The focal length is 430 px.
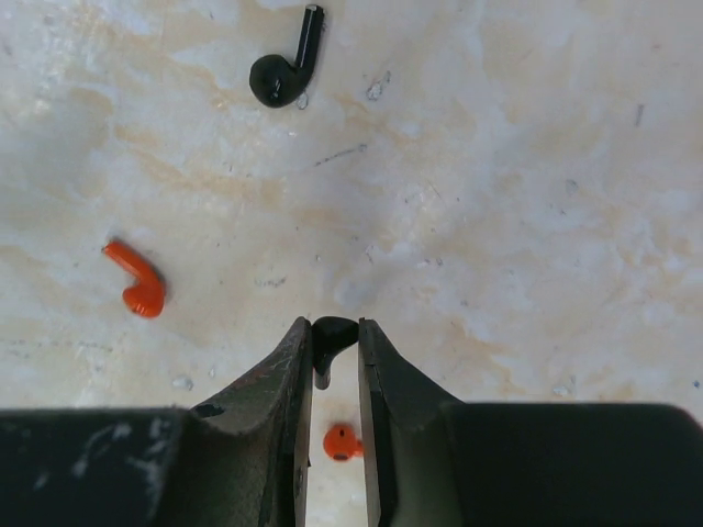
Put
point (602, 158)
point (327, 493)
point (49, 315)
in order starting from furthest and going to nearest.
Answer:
point (327, 493) → point (49, 315) → point (602, 158)

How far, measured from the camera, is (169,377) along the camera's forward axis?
0.614 feet

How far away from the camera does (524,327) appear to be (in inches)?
7.14

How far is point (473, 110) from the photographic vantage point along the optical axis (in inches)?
5.70

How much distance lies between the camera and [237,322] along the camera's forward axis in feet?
0.58

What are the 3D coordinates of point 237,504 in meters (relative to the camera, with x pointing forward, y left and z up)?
(0.050, 0.013, -0.028)

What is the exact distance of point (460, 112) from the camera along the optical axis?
14.5 centimetres

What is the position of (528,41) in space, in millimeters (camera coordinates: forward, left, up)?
(137, -57, 73)

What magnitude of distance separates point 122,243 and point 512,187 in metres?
0.15

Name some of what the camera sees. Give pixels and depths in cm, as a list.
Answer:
- black earbud [333,333]: 14.2 cm

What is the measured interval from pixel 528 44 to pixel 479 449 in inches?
5.63

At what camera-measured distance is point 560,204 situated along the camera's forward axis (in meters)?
0.16

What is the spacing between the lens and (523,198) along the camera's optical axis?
6.22 inches

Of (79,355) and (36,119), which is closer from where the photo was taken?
(36,119)

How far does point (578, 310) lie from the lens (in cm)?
17.9

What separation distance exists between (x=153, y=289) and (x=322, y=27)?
110 mm

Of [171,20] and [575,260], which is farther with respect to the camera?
[575,260]

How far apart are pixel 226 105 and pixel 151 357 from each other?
11.0 centimetres
